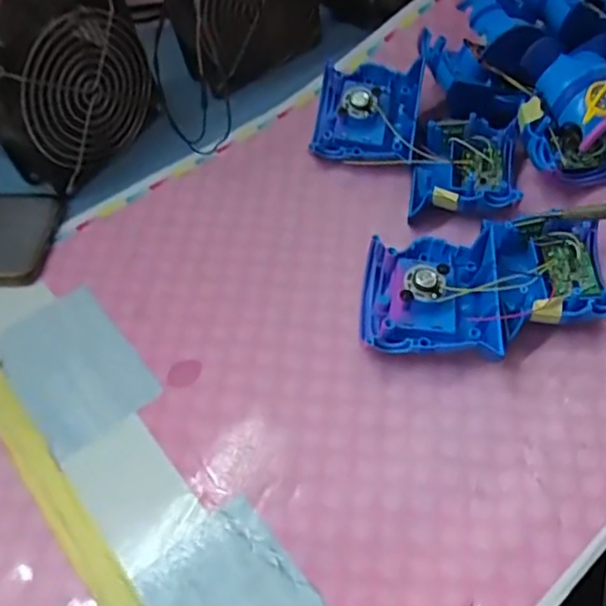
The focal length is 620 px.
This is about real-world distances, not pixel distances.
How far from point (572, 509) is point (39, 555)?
0.938ft

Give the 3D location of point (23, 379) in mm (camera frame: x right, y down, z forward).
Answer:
(-168, 46, 422)

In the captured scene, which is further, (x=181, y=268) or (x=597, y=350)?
(x=181, y=268)

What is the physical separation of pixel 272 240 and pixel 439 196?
0.404 ft

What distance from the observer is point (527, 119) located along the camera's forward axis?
0.421 metres

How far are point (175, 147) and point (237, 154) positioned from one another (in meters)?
0.047

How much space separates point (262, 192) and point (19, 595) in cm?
29.3

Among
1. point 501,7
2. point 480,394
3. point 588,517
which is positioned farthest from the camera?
point 501,7

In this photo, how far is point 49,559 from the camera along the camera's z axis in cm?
35.7

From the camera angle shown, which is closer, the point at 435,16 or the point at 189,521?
the point at 189,521

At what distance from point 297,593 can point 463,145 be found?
31.5 cm

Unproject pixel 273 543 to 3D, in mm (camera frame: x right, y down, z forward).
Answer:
(-14, 128, 342)

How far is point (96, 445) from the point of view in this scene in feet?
1.274

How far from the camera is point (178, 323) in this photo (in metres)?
0.429

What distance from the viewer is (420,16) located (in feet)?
1.756

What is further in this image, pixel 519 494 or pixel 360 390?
pixel 360 390

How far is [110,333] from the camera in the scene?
0.432 meters

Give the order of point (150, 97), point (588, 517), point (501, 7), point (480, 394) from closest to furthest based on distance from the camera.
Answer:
point (588, 517), point (480, 394), point (501, 7), point (150, 97)

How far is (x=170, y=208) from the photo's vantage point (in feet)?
1.585

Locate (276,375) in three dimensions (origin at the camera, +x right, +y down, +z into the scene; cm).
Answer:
(-1.5, 4.5, 39.9)

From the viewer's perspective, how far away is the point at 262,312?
0.425 meters

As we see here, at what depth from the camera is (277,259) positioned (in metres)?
0.445

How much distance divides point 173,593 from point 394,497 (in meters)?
0.122
